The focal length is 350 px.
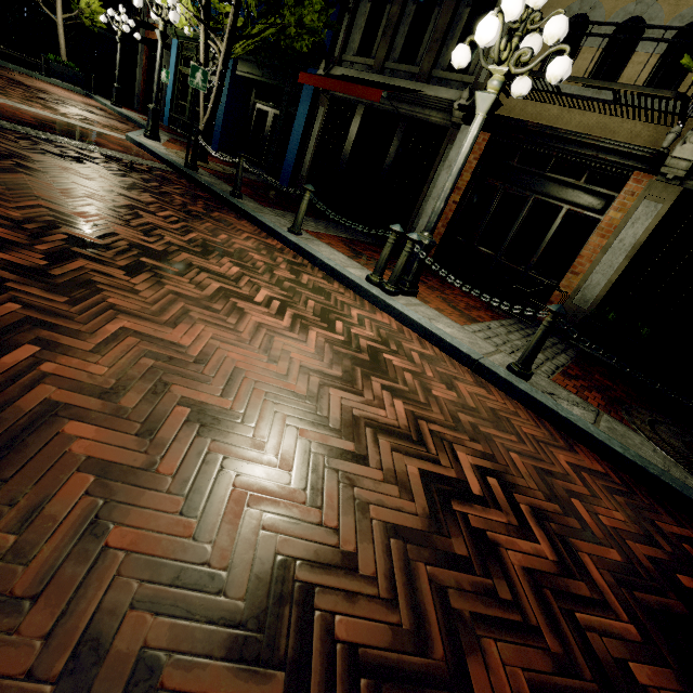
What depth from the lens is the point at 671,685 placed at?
1534 mm

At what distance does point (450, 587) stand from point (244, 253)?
4240 millimetres

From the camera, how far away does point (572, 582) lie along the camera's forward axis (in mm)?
1836

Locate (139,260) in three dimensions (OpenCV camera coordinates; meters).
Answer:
(-1.97, -0.82, 3.30)

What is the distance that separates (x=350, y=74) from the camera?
9.87m

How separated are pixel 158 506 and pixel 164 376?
874 mm

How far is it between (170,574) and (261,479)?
54cm

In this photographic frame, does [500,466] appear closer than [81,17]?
Yes

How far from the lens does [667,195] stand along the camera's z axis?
5.97 m

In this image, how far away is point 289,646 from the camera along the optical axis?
117 centimetres

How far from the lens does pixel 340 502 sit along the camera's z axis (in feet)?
5.71

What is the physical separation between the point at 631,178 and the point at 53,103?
1527 centimetres

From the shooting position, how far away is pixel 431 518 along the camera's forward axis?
187cm

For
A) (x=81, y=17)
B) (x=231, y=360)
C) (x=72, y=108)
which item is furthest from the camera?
(x=81, y=17)

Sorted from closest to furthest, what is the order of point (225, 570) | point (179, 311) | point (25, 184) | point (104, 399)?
point (225, 570), point (104, 399), point (179, 311), point (25, 184)

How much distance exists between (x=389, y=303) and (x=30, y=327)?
3.50 metres

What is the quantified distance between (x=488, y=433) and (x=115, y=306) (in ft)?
9.96

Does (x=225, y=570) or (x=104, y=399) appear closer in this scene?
(x=225, y=570)

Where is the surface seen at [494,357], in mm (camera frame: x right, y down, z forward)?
(1771, 136, 4152)

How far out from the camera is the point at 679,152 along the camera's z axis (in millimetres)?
5566

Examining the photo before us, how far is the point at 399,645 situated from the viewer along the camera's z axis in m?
1.29

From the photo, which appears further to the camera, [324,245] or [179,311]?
[324,245]

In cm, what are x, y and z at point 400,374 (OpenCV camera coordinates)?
(50, 26, 321)
